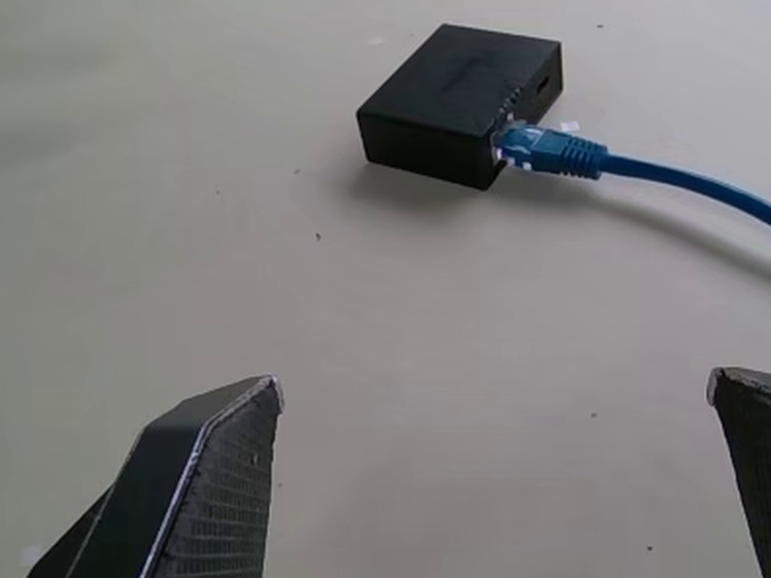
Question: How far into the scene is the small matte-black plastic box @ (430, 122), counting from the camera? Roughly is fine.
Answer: 23cm

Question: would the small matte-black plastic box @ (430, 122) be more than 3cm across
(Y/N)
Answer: Y

